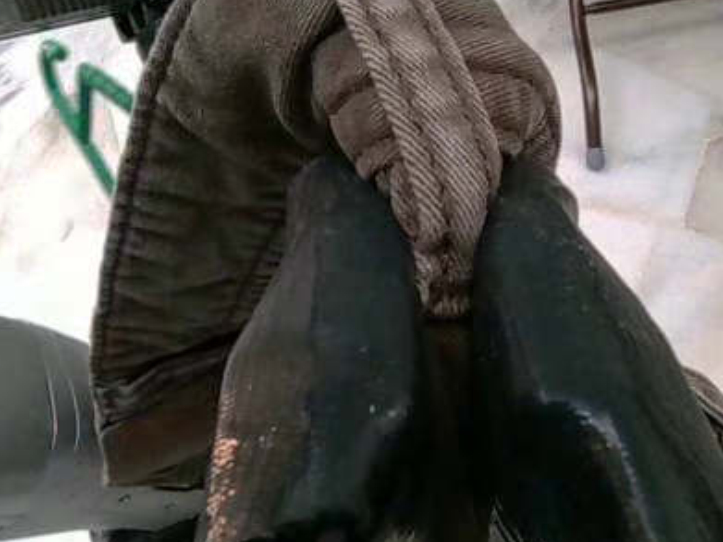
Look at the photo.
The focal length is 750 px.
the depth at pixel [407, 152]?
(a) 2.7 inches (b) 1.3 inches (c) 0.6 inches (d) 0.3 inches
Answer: a
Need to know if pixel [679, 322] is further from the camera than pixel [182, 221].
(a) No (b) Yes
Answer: b
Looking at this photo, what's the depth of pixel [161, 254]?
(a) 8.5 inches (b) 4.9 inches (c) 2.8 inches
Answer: b
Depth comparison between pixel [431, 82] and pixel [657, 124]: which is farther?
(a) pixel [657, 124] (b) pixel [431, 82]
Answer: a
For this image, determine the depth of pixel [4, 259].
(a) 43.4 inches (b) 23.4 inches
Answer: a
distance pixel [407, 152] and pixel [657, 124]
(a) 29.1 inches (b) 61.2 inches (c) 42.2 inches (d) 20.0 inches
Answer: c
